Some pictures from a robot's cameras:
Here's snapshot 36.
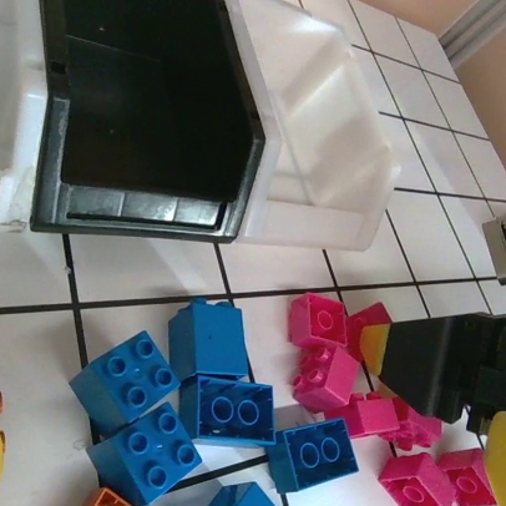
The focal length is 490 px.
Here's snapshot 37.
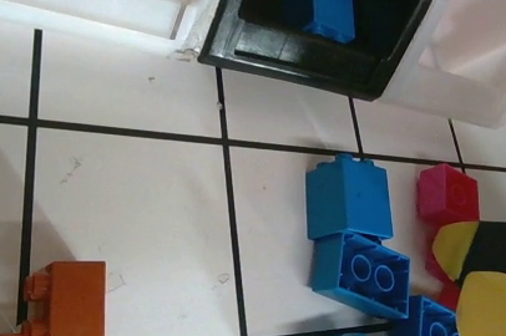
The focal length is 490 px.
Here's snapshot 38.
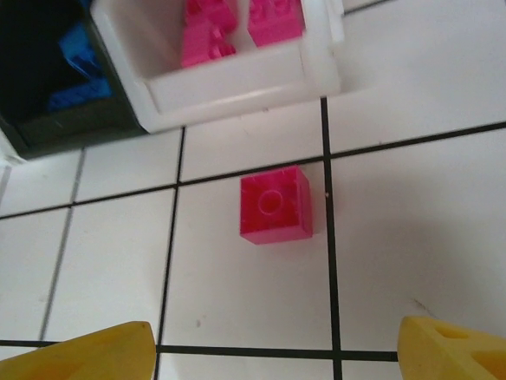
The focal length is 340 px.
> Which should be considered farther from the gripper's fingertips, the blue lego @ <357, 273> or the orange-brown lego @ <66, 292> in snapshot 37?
The blue lego.
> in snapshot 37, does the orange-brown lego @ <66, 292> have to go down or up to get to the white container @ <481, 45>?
Up.
